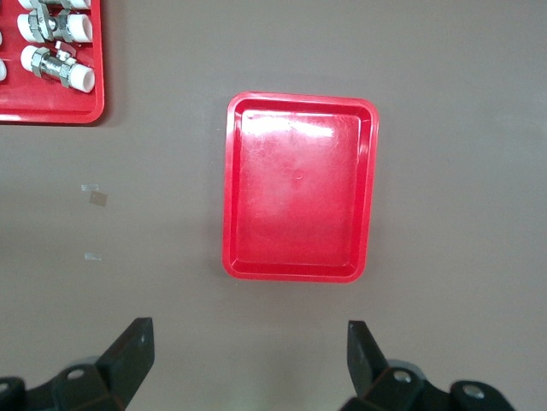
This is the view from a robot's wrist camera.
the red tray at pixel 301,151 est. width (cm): 26.0
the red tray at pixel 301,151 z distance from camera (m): 0.607
